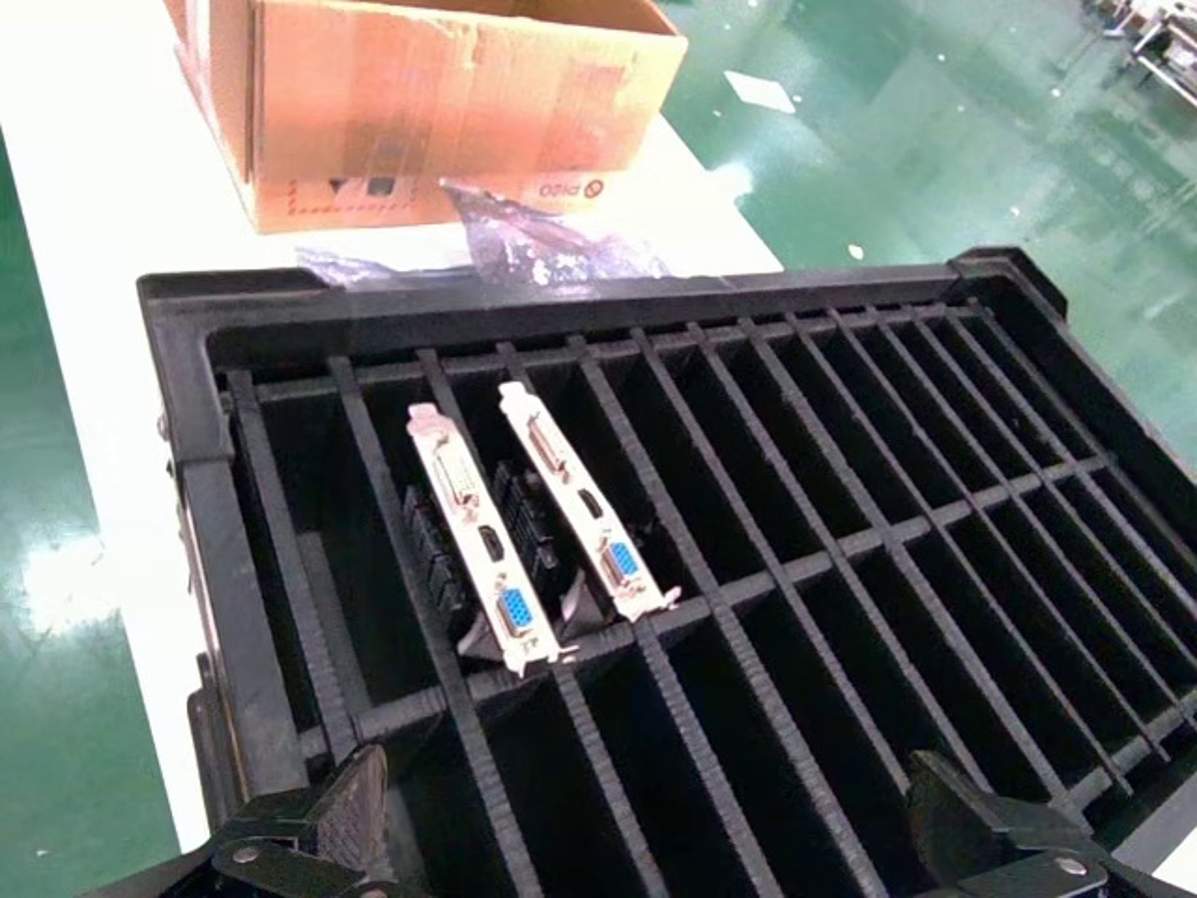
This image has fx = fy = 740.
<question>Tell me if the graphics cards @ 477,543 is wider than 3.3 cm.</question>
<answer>No.</answer>
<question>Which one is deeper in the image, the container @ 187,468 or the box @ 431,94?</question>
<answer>The box.</answer>
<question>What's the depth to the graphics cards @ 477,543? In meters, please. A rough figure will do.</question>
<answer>0.25 m.</answer>
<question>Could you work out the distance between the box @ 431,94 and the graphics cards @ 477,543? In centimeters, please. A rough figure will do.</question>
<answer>35 cm.</answer>
